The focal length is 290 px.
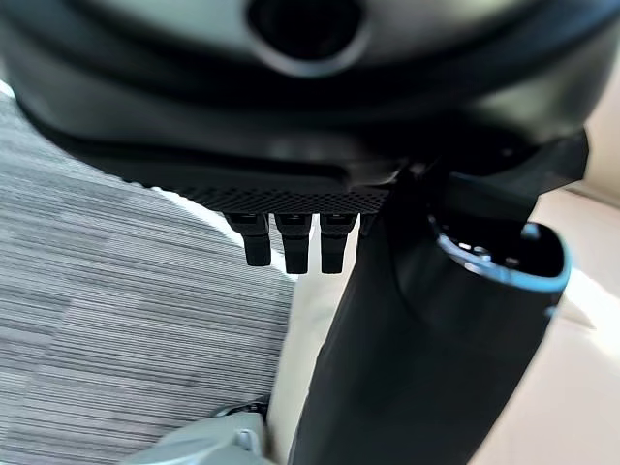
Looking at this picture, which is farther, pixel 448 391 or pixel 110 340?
pixel 110 340

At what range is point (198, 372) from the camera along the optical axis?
65.2 centimetres

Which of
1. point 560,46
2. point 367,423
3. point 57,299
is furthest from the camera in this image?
point 57,299

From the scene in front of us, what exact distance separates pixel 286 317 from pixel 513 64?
712mm

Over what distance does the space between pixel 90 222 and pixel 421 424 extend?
0.835m

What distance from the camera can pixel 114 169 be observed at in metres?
0.069

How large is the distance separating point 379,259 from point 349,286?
1.6 centimetres

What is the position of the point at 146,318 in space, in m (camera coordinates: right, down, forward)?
(-0.394, 0.165, 0.655)

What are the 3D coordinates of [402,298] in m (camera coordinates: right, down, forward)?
(0.017, 0.012, 0.064)

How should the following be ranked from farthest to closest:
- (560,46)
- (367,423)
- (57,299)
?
(57,299), (367,423), (560,46)

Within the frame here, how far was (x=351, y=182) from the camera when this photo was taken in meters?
0.070

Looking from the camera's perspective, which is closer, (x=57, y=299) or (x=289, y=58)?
(x=289, y=58)

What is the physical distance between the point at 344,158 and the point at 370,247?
0.024 metres

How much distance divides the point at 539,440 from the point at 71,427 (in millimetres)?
793

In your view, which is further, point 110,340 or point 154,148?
point 110,340

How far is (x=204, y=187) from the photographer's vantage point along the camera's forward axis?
0.071 m

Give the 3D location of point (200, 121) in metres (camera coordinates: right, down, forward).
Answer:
(-0.023, -0.023, 0.055)

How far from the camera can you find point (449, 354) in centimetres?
6.1

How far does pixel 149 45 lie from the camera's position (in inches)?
1.94

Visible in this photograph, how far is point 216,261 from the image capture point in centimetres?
71.7

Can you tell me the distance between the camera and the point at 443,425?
6.9cm

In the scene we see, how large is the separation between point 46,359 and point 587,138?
2.847 ft

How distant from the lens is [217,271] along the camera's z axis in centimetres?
71.1
